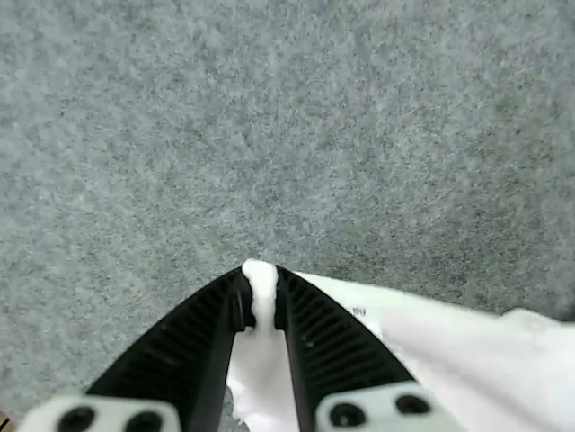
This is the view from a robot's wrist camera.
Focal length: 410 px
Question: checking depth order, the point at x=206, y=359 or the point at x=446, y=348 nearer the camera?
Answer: the point at x=206, y=359

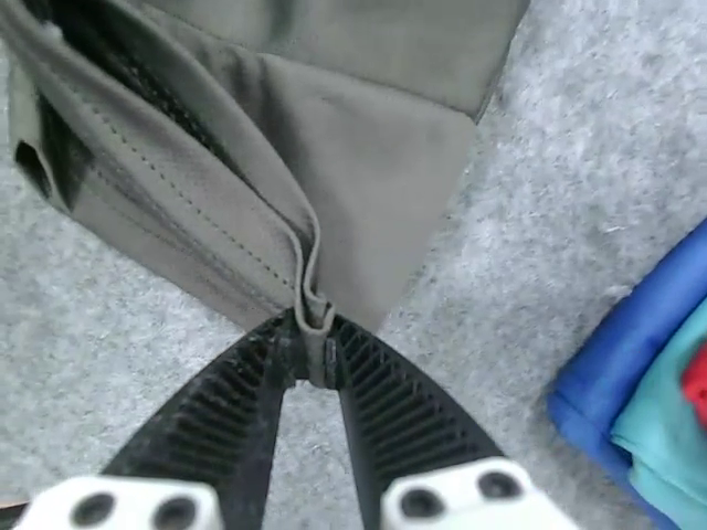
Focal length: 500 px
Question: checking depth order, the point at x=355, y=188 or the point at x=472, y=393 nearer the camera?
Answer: the point at x=355, y=188

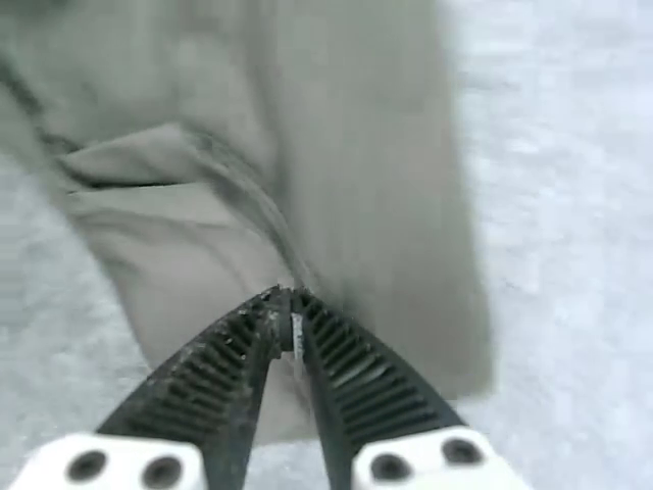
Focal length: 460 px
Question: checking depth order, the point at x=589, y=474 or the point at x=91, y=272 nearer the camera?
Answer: the point at x=91, y=272

